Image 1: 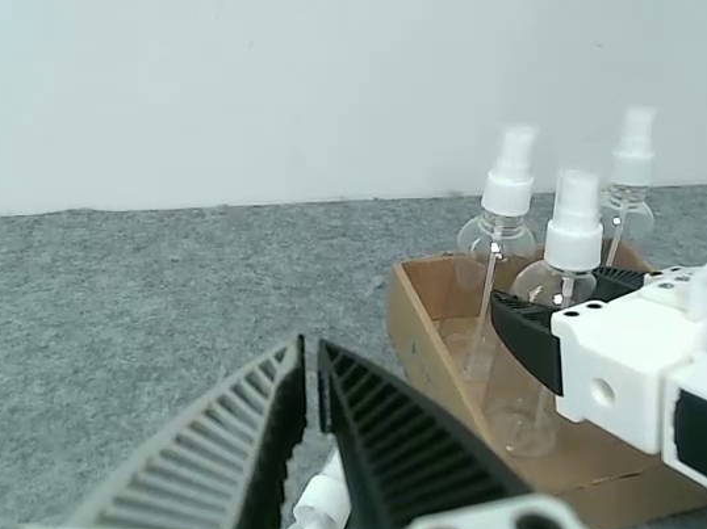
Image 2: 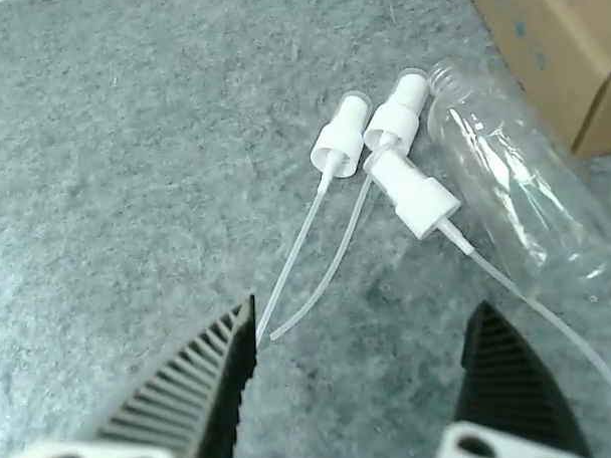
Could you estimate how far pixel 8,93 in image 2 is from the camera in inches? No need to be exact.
approx. 13 inches
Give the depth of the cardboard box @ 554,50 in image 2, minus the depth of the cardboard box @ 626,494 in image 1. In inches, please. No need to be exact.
-2 inches
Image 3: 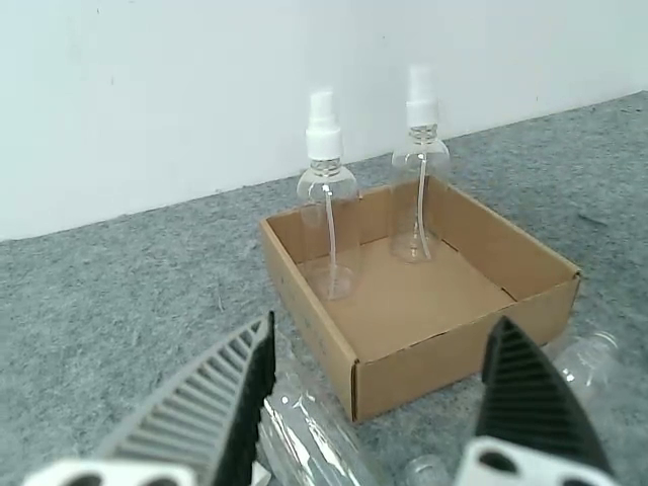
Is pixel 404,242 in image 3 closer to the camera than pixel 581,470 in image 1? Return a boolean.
false
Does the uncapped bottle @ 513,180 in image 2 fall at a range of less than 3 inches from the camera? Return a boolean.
false
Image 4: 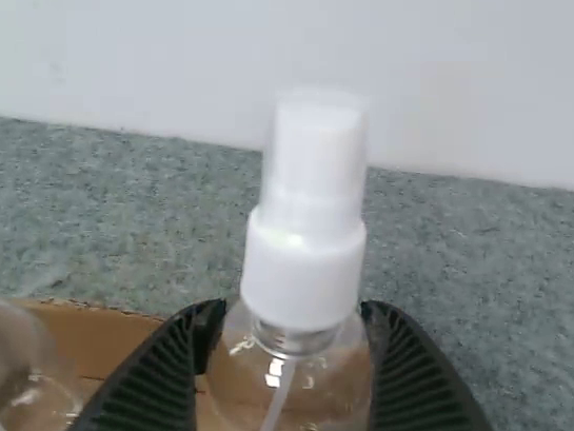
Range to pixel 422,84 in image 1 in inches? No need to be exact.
approx. 18 inches
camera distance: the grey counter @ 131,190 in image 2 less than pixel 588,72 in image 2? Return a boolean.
false
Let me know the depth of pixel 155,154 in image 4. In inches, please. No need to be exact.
approx. 13 inches
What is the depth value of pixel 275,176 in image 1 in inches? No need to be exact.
approx. 19 inches
